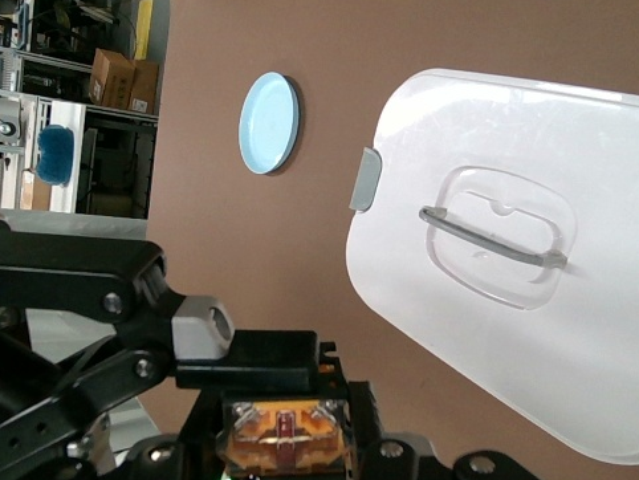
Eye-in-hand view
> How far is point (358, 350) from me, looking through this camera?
75.9 cm
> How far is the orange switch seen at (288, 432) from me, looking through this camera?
12.2 cm
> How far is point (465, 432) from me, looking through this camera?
60.9 cm
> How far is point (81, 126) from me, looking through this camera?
231.5 cm
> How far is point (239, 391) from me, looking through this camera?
12.2 cm
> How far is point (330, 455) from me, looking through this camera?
12.3 cm
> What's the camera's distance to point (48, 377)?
13.3 cm
